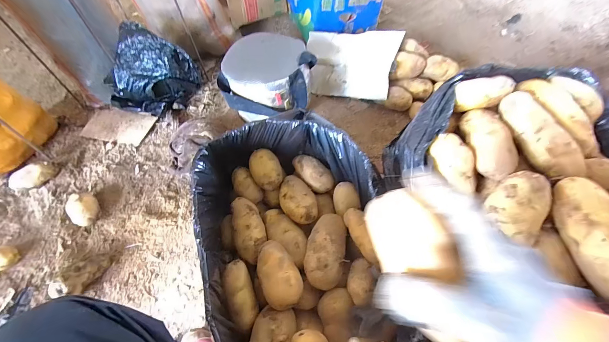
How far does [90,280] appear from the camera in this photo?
0.667 metres

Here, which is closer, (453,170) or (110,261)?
(453,170)

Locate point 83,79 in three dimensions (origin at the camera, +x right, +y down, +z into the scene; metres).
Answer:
(-0.734, -0.306, 0.891)

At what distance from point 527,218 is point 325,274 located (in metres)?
0.311

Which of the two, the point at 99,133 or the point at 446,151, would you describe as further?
the point at 99,133

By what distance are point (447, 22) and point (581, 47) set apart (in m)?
0.517

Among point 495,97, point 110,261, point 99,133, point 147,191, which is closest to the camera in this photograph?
point 495,97

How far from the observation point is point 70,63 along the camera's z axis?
0.843 meters

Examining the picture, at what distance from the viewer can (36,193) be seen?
31.21 inches

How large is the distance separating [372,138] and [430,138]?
16.38 inches

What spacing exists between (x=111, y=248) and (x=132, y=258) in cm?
7.9

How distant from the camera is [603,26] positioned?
1135 millimetres

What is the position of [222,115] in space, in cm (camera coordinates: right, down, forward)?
(-29.3, -19.8, 95.2)

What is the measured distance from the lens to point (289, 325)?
1.484 ft

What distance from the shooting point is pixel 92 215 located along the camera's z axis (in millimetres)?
731

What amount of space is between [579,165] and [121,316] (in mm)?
639

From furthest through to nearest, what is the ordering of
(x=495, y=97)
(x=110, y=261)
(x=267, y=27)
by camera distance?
(x=267, y=27), (x=110, y=261), (x=495, y=97)

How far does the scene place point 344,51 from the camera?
947 millimetres

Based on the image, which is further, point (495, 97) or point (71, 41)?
point (71, 41)

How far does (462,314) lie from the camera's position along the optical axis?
0.566 ft

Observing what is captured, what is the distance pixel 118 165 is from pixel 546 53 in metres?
1.607

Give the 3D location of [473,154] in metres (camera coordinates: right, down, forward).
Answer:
(0.279, -0.028, 0.442)

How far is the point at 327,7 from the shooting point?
958mm
